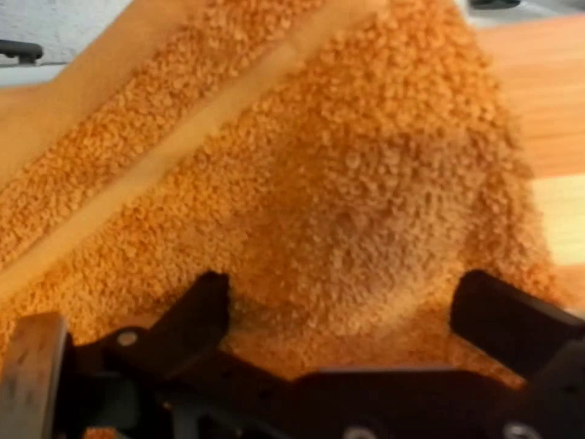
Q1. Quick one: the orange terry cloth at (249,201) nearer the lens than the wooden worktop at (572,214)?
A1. Yes

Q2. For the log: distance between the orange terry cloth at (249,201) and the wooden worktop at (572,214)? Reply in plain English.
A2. Straight-line distance, the orange terry cloth at (249,201) to the wooden worktop at (572,214): 0.108 m.

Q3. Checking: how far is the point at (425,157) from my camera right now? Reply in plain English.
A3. The camera sees the point at (425,157) at a depth of 0.126 m.

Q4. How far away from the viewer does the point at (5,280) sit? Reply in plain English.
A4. The point at (5,280) sits 0.134 m from the camera.

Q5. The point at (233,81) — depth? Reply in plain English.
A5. The point at (233,81) sits 0.121 m from the camera.

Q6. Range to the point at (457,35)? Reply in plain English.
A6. The camera is separated from the point at (457,35) by 0.119 m.

